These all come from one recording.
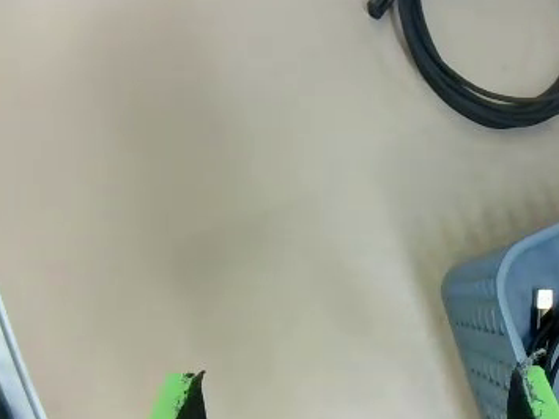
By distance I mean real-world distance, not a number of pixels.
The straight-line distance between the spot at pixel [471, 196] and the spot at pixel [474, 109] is 60 mm.
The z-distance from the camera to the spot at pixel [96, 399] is 355 mm.
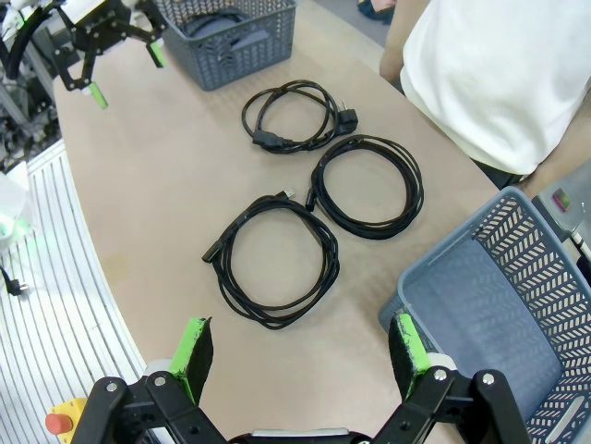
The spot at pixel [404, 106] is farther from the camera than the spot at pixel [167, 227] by 109 mm.
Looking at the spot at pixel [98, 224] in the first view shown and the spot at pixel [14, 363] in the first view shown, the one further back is the spot at pixel [14, 363] in the first view shown.
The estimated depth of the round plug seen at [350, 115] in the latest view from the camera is 514 mm.
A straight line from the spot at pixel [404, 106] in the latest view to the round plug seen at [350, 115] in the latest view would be 135 mm long.
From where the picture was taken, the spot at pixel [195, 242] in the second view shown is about 453 mm away.
